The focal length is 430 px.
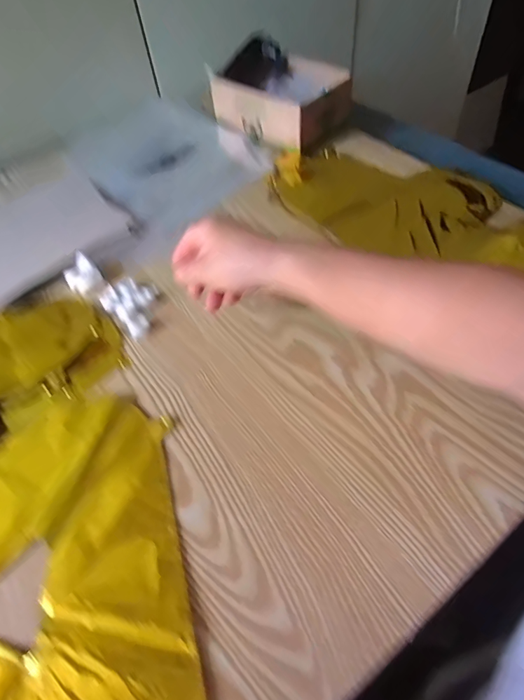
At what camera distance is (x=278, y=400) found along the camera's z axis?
1.295 feet

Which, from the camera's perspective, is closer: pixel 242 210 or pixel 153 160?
pixel 242 210

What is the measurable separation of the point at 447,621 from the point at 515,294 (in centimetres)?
53.5

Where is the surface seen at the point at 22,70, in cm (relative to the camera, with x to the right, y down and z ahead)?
(-34.3, -39.9, 61.9)

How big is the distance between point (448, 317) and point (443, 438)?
11.4 cm

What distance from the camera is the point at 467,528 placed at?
31.4cm

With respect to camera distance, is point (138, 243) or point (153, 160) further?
point (153, 160)

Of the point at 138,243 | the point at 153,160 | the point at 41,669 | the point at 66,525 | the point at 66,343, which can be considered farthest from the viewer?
the point at 153,160

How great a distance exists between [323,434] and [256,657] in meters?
0.165

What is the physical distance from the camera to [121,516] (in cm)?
34.0

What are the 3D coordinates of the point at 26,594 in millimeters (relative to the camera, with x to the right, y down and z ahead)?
(-169, 175, 311)

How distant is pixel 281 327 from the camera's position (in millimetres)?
447

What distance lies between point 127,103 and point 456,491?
73.4 cm

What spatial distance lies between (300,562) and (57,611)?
174mm

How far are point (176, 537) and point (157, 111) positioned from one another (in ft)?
2.197

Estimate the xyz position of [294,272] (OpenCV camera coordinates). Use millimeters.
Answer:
(25, -59, 331)

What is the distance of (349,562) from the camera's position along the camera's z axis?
30.8 centimetres

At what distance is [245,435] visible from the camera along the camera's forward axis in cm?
37.6

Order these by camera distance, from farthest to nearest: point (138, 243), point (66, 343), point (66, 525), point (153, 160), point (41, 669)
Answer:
point (153, 160)
point (138, 243)
point (66, 343)
point (66, 525)
point (41, 669)

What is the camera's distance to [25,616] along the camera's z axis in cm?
30.2

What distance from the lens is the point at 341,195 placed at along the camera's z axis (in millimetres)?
586

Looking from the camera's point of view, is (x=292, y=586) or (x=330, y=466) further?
(x=330, y=466)

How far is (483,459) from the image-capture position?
34.4 cm
